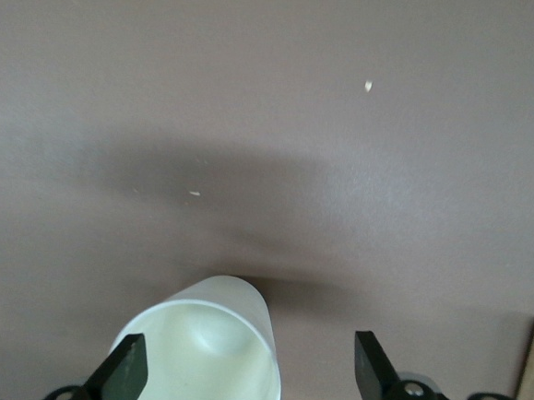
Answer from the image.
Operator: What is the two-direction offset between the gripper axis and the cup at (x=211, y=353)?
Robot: 2.9 cm left, then 4.2 cm down
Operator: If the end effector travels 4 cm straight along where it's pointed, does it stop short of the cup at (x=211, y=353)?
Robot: Yes
